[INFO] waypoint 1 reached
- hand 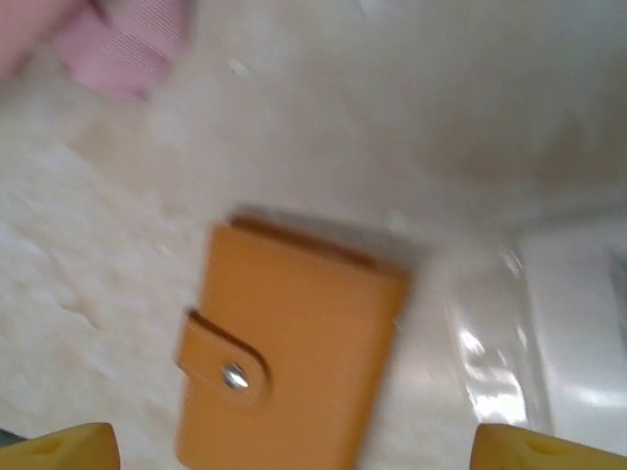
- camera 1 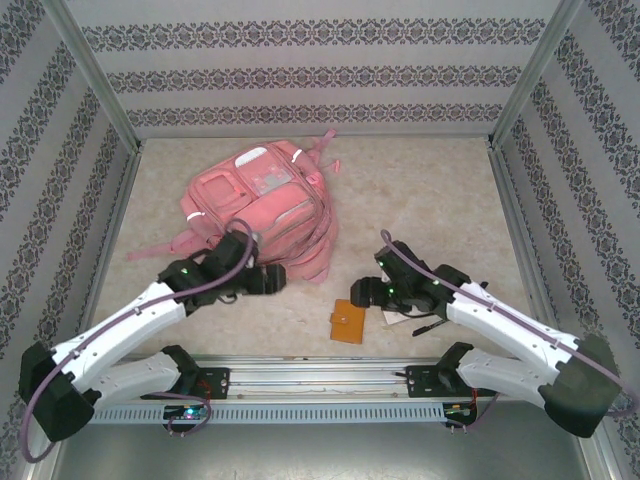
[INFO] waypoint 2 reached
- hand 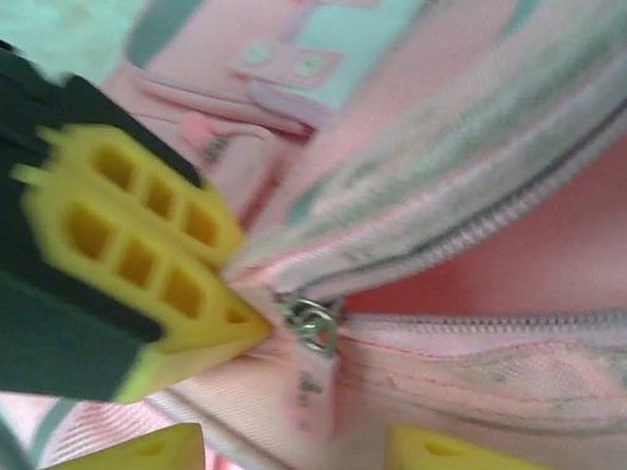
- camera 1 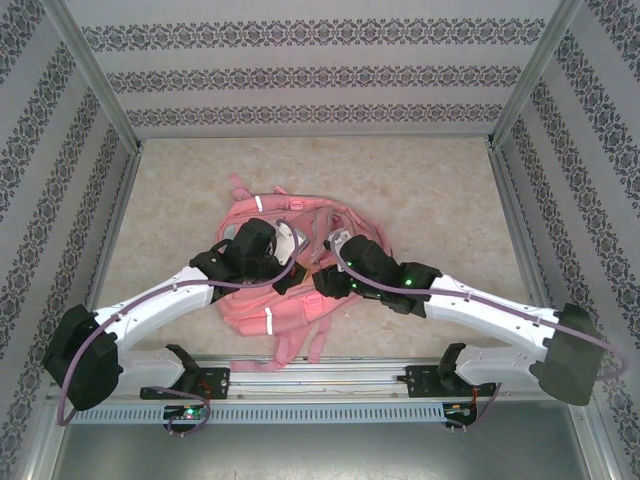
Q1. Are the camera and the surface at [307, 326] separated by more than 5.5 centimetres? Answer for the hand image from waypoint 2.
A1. yes

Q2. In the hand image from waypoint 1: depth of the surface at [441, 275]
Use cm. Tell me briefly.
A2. Estimated at 16.3 centimetres.

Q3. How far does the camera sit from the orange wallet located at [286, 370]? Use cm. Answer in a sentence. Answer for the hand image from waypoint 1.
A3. The camera is 17.0 centimetres from the orange wallet located at [286, 370].

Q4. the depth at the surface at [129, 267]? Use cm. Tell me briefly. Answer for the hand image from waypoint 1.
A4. Approximately 21.4 centimetres.

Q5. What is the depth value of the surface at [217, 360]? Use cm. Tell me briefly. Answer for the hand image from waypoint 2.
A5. Approximately 11.6 centimetres.

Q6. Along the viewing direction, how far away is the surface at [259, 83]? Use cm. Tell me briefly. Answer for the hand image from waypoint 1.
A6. Approximately 18.1 centimetres.

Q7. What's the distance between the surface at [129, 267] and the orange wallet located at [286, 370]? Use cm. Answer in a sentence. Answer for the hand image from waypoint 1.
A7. The distance is about 9.1 centimetres.

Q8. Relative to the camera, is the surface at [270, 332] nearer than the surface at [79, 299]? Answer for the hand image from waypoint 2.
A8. no

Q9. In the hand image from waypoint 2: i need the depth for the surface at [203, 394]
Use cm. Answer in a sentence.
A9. I'd say 13.4 centimetres.

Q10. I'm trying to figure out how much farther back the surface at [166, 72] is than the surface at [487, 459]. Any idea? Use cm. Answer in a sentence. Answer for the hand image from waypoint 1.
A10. The surface at [166, 72] sits 10.9 centimetres further back.

